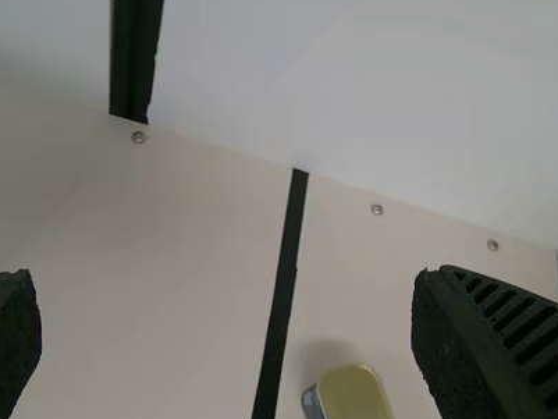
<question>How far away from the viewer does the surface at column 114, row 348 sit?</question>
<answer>Around 43.2 centimetres</answer>
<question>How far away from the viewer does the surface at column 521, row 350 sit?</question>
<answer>Around 8.4 centimetres</answer>
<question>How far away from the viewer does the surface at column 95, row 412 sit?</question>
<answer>Around 40.2 centimetres</answer>
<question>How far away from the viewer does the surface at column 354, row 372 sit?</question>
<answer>Around 43.0 centimetres</answer>
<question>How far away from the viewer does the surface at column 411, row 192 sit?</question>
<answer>Around 58.8 centimetres</answer>
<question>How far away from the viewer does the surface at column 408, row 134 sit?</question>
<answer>Around 52.0 centimetres</answer>
